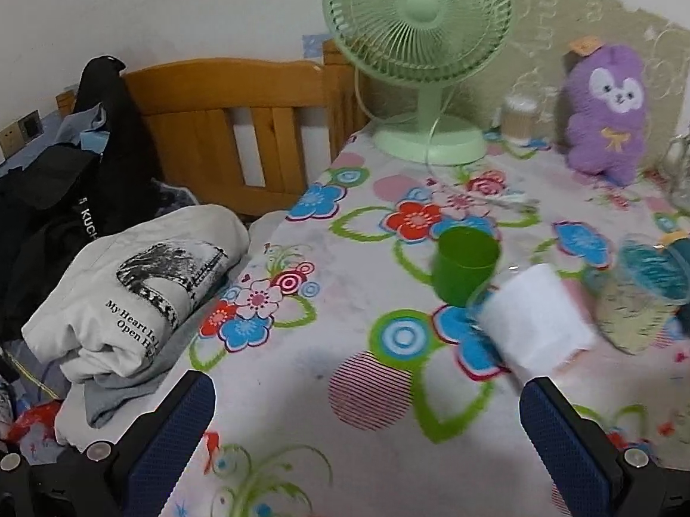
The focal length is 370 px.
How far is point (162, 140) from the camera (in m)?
0.761
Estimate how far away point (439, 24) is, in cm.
32.2
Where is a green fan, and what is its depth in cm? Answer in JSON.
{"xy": [419, 2], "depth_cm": 30.4}
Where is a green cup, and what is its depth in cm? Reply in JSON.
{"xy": [479, 249], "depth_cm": 29.8}
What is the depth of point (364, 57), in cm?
38.2
